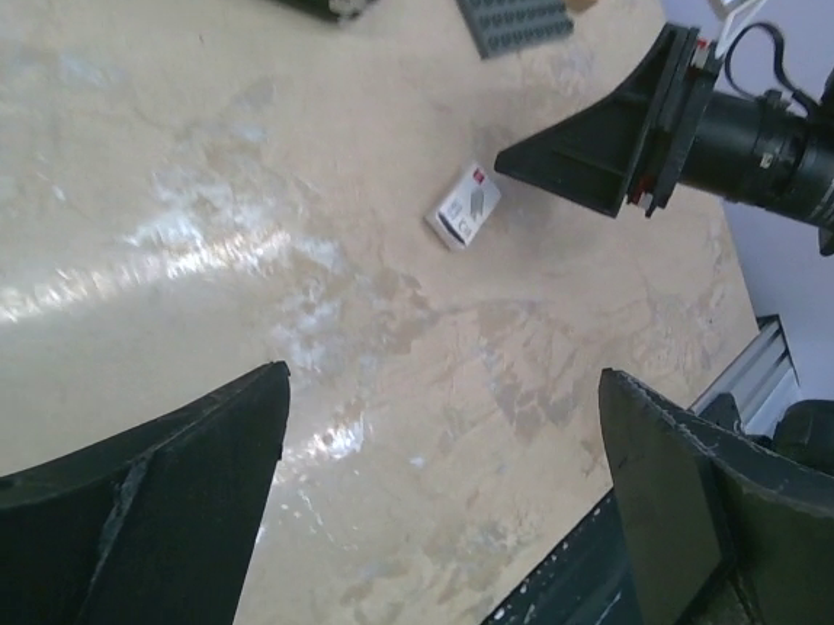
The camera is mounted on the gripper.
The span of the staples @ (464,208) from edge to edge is 1.3 inches.
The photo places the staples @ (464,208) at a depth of 14.3 inches.
